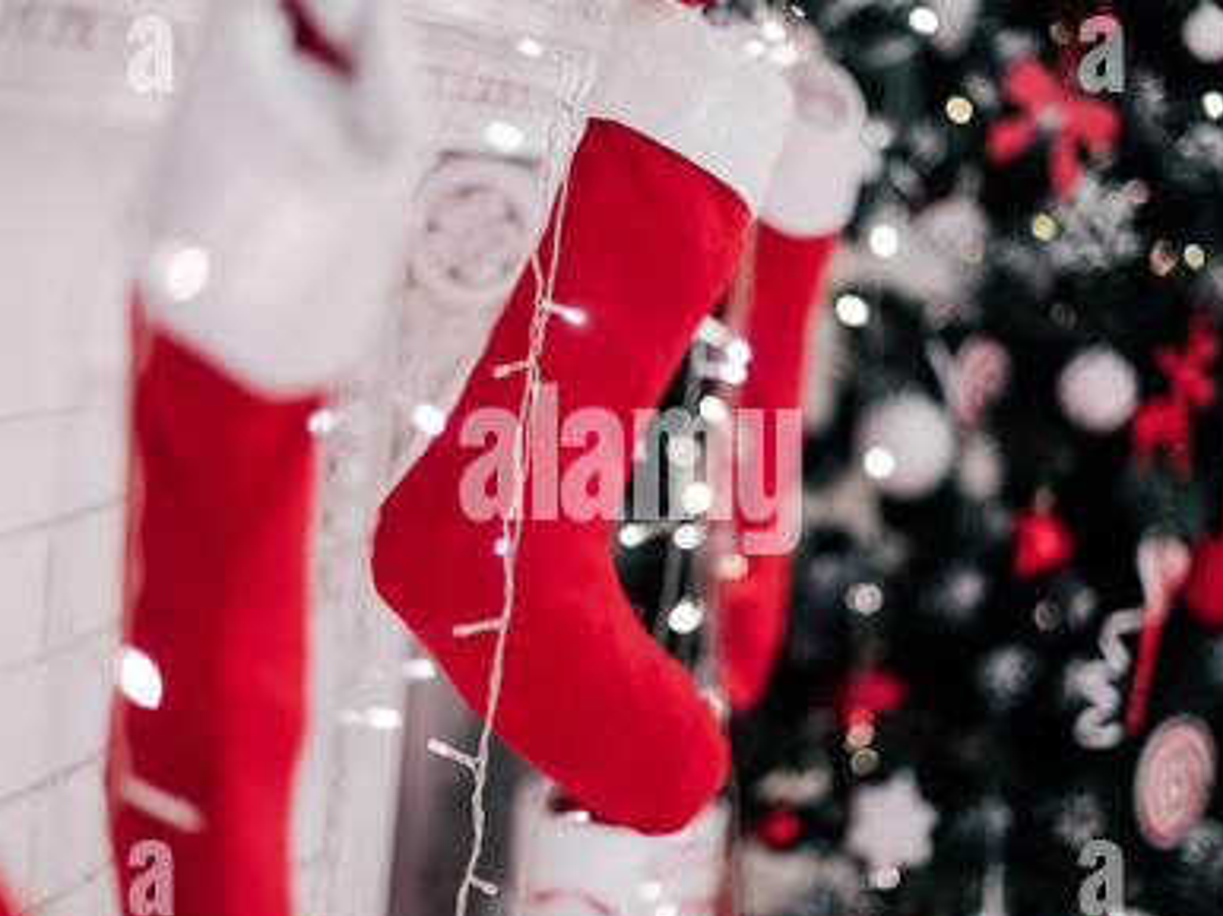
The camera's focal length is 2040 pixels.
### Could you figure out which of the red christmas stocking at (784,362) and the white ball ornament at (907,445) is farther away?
the white ball ornament

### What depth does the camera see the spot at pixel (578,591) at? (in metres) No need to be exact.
1.1m

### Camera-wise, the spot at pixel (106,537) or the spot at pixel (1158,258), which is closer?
the spot at pixel (106,537)

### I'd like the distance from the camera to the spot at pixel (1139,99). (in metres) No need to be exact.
1.5m

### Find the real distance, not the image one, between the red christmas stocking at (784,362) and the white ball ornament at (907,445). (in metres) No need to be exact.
0.3m

